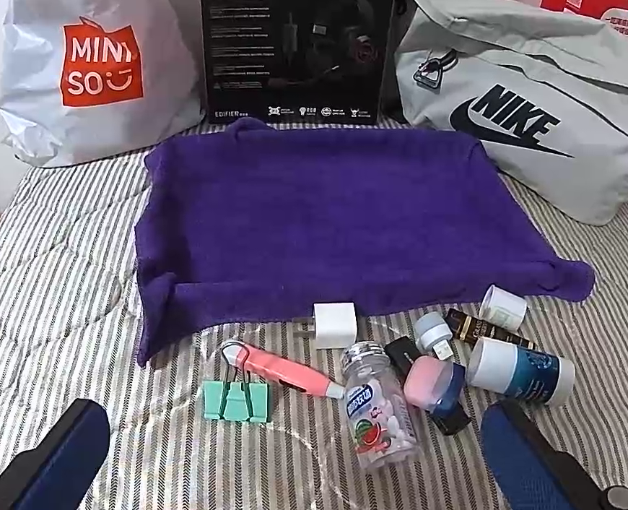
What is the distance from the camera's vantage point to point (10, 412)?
256mm

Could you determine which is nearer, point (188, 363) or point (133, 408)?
point (133, 408)

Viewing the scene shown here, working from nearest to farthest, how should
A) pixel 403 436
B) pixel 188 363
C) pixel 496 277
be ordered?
pixel 403 436
pixel 188 363
pixel 496 277

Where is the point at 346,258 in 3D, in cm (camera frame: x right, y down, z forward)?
(2.8, 0.3, 37.4)

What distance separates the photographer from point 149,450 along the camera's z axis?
0.826ft

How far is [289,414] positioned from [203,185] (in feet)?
0.815

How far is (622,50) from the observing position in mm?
361

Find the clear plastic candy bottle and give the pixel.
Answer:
(380,415)

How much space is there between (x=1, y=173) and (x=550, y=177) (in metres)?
0.830

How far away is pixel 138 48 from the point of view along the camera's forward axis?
0.364 meters

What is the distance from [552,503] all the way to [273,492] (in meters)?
0.207

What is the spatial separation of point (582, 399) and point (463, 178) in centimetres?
26.4

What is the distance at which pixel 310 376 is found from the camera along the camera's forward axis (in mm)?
288

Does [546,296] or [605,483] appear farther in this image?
[546,296]

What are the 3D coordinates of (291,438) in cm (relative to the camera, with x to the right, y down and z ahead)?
(-1.4, 11.7, 26.6)

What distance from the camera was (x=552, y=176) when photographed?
0.431 metres

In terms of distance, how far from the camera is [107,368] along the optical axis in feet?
0.954

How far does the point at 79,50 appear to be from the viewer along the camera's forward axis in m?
0.359
